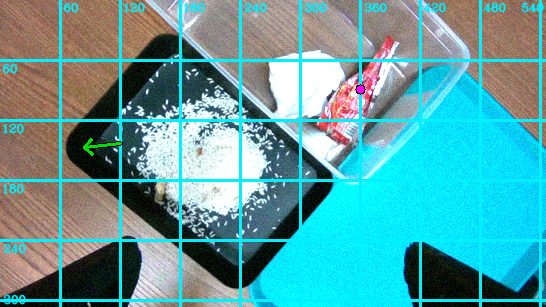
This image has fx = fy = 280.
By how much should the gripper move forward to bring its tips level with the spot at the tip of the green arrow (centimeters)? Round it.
23

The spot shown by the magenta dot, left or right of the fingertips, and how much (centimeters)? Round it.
right: 10

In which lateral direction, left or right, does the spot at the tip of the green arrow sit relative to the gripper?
left

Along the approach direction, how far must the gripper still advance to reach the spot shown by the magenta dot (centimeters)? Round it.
26

